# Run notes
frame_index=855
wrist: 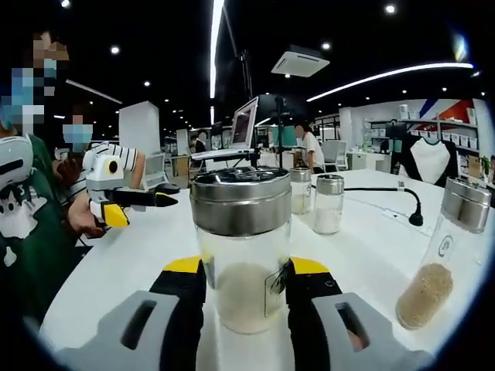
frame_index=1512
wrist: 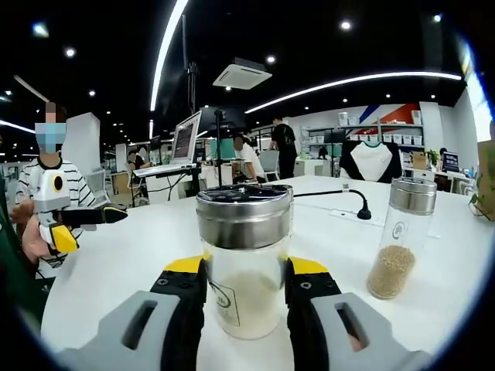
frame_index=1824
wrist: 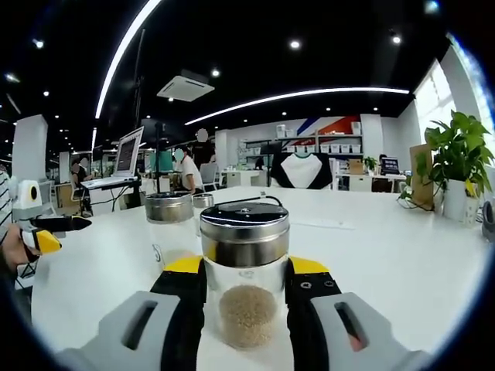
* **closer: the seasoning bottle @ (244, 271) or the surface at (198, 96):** seasoning bottle @ (244, 271)
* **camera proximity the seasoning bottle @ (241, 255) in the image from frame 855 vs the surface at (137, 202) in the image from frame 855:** seasoning bottle @ (241, 255) in the image from frame 855
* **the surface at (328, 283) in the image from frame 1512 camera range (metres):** 0.06
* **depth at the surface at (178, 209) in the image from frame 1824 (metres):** 0.15
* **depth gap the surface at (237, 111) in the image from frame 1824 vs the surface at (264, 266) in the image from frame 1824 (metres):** 5.20
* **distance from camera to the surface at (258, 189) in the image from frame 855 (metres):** 0.06
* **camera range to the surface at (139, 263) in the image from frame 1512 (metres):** 0.18
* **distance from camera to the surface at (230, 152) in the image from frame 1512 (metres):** 1.88
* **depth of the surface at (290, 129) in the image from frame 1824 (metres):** 5.20
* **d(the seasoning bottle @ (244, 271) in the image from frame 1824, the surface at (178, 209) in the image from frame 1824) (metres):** 0.10
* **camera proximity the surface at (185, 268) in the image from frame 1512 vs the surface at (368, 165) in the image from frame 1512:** surface at (185, 268) in the image from frame 1512
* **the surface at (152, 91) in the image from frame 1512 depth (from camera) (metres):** 2.61
